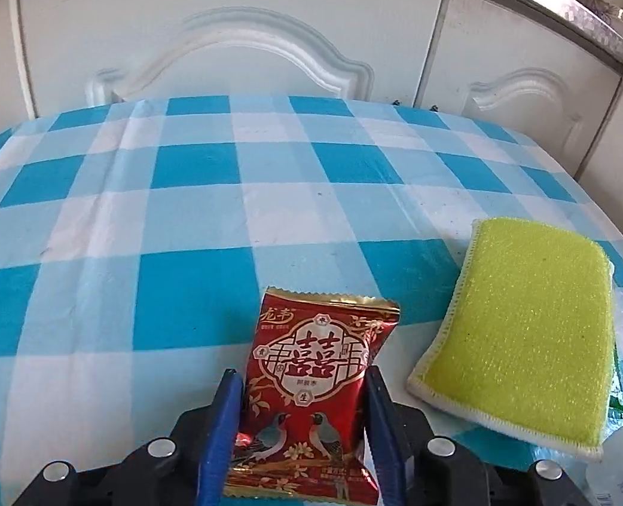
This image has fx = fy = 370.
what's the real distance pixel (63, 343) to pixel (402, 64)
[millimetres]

~387 millimetres

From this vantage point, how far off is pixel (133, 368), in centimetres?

~12.4 centimetres

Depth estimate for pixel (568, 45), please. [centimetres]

~35.2 centimetres

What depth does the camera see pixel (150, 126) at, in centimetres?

~26.1 centimetres

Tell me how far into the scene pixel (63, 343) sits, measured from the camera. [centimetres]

~12.4 centimetres

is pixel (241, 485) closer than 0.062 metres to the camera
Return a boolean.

false

